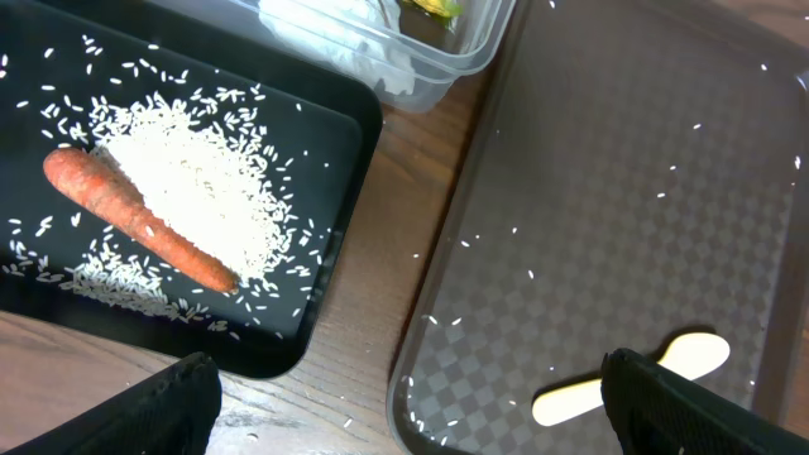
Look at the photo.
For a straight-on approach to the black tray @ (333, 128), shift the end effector 0.052m left and 0.009m up.
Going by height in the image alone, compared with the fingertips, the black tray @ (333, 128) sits higher.
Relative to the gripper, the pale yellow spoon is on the right.
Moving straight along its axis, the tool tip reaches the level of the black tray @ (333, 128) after 0.217m.
